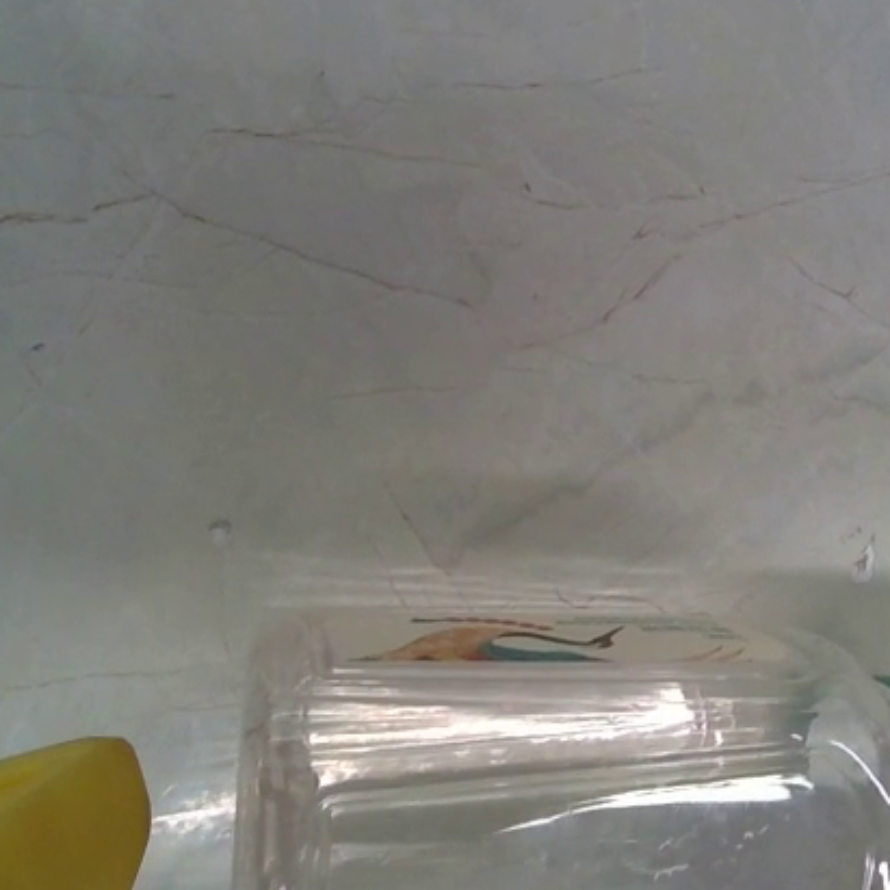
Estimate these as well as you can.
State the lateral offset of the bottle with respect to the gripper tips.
8 millimeters left
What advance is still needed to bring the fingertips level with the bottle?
about 22 millimeters
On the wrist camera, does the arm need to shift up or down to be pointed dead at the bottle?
down
